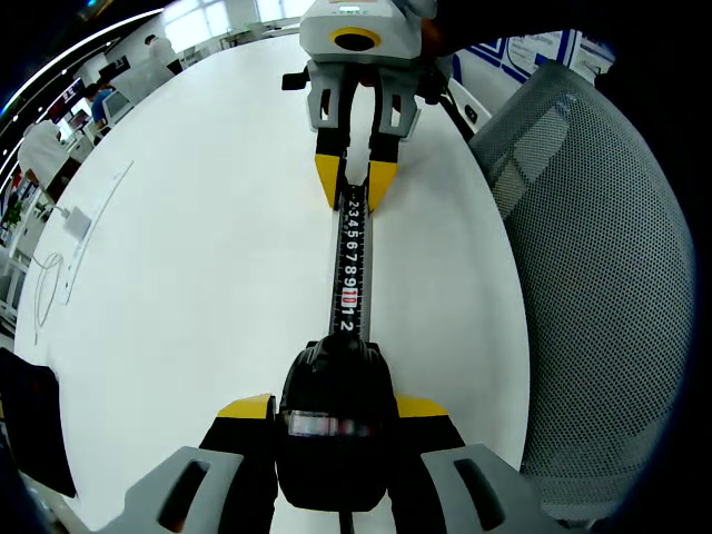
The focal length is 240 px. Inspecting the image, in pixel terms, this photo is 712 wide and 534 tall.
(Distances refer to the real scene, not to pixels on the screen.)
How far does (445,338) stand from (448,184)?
15.9cm

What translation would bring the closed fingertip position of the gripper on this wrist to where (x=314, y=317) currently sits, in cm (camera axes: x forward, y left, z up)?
(5.1, 2.5, 3.3)

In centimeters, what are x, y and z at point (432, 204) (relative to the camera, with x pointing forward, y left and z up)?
(20.5, -8.3, 7.3)

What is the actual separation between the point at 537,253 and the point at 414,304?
0.504 feet

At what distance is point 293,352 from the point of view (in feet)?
0.52

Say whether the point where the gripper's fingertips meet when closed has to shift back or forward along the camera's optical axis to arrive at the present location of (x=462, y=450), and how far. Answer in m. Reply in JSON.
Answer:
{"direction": "back", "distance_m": 0.062}

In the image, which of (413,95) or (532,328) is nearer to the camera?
(413,95)

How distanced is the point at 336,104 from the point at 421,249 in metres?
0.14

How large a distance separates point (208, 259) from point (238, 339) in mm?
81

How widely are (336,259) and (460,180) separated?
166 mm

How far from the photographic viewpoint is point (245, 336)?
0.16 m

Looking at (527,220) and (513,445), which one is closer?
(513,445)

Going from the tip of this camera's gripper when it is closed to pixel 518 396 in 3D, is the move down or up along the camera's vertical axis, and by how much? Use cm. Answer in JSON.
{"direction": "down", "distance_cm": 3.5}

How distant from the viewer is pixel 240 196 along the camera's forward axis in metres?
0.21

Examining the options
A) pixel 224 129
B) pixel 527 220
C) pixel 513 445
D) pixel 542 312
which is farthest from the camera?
pixel 224 129

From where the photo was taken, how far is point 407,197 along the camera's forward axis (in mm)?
208

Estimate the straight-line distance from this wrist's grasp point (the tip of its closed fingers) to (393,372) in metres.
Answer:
0.05

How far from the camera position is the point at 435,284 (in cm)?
17.4

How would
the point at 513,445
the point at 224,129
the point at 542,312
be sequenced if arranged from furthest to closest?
the point at 224,129 > the point at 542,312 > the point at 513,445

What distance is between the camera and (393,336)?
0.16 meters

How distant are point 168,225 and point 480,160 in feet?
1.31

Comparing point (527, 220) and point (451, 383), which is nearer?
point (451, 383)

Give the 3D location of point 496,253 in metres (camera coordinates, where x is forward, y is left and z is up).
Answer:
(0.184, -0.140, 0.026)

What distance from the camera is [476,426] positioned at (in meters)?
0.13

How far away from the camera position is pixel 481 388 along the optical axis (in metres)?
0.14

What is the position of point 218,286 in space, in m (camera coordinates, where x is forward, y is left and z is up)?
(0.178, 0.104, -0.004)

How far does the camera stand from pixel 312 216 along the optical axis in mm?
201
